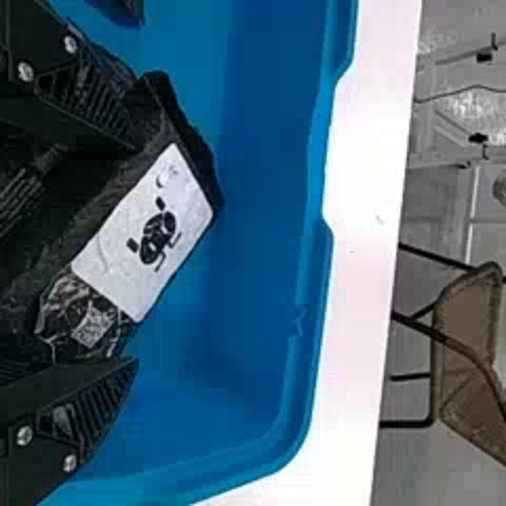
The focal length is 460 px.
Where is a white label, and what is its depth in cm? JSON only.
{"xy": [129, 260], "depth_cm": 18.5}
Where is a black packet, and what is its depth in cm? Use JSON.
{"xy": [36, 211], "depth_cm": 16.6}
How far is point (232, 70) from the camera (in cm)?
26.8
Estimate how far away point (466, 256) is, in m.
2.11
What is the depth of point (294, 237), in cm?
23.0
